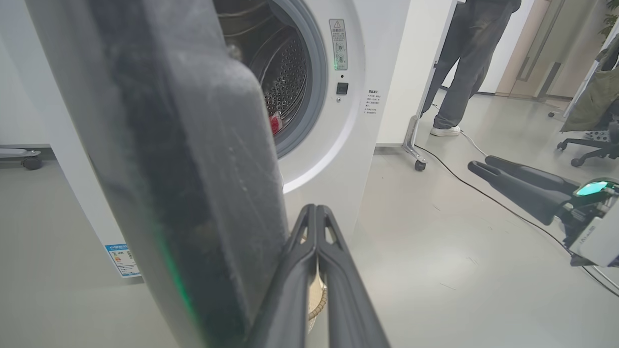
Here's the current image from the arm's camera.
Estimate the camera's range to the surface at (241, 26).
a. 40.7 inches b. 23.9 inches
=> b
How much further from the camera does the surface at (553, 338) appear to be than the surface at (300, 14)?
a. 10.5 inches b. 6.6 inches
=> a
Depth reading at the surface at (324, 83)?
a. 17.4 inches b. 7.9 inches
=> a
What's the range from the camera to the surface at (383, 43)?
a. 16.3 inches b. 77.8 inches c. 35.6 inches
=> a
